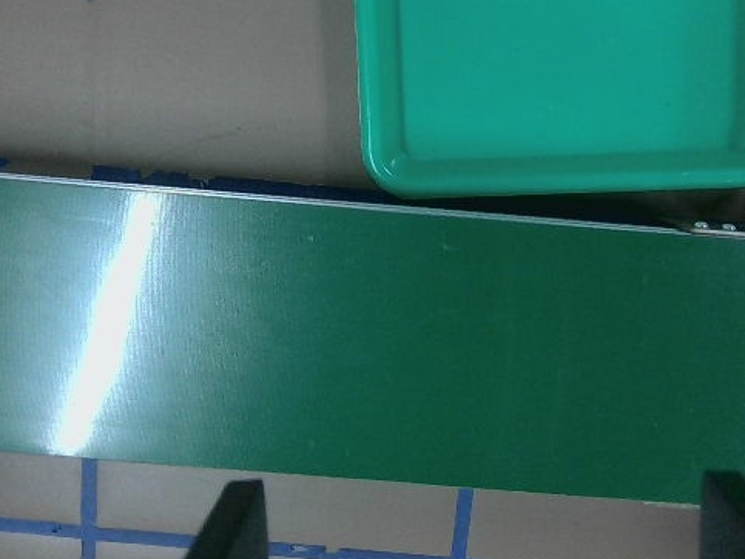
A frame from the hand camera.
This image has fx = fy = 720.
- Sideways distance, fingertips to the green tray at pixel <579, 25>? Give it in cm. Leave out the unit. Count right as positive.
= 7.7
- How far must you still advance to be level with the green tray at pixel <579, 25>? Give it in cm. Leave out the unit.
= 28.0
